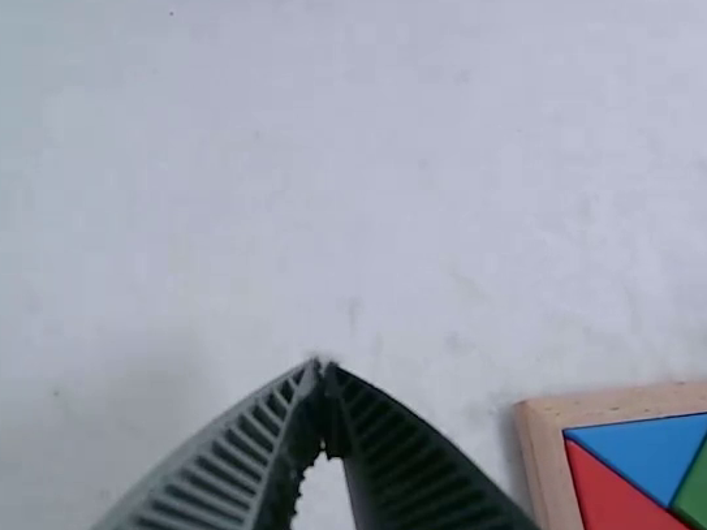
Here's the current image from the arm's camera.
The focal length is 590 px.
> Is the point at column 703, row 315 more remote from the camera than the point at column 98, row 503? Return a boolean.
True
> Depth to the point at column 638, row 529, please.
15.6cm.
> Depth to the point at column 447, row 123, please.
21.8cm.
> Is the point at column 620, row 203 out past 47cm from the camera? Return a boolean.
False
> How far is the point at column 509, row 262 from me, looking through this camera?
19.7cm.
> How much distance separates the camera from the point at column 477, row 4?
24.3cm.
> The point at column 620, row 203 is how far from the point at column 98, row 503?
19.2cm.
